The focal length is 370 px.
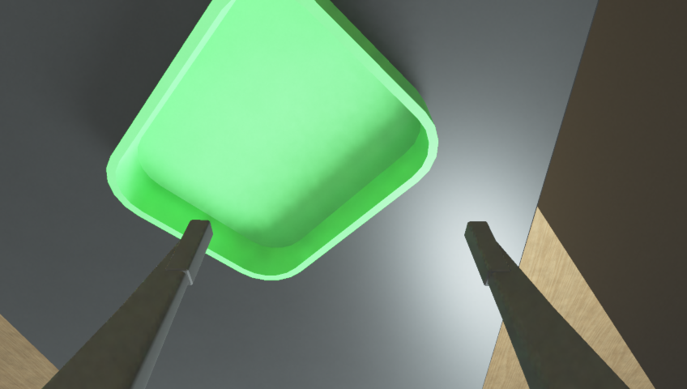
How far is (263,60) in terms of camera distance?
233mm

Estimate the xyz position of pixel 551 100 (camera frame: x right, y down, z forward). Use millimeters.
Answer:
(140, -63, 250)

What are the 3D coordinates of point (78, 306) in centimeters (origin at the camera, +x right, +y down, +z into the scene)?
(-28.0, 11.9, 39.3)

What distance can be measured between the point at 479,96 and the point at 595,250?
654 mm

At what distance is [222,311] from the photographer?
395mm

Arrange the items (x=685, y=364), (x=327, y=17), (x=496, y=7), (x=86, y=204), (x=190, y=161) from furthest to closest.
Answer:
(x=685, y=364), (x=86, y=204), (x=190, y=161), (x=496, y=7), (x=327, y=17)

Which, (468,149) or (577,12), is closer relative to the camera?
(577,12)

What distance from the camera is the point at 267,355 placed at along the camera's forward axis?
0.446 m

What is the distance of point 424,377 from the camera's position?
0.473 meters

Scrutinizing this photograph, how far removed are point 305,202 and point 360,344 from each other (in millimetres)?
218

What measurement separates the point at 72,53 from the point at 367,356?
0.407 metres

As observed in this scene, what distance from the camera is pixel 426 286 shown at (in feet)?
1.203

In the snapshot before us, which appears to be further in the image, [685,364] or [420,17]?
[685,364]

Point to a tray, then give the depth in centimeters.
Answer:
(274,135), 26.5 centimeters

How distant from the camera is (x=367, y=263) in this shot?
348mm

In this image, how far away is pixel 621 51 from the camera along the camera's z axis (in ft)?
2.057

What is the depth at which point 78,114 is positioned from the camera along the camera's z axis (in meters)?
0.260

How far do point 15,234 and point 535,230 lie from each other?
1.665 m
